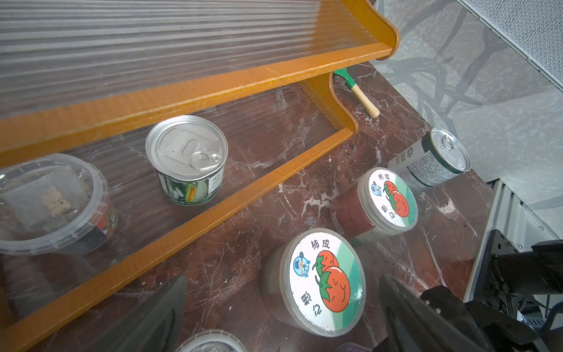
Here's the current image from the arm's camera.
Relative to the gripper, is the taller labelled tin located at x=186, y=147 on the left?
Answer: yes
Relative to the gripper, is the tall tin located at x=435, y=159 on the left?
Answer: no
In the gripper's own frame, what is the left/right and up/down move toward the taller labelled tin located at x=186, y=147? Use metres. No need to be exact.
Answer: left: 0.10 metres, up: 0.02 metres
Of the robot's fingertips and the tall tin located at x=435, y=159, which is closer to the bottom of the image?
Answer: the robot's fingertips
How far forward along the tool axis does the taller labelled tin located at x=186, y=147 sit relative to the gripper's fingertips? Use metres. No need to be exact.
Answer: 0.13 metres
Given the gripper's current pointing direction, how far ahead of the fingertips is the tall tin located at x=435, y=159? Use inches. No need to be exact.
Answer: 8 inches
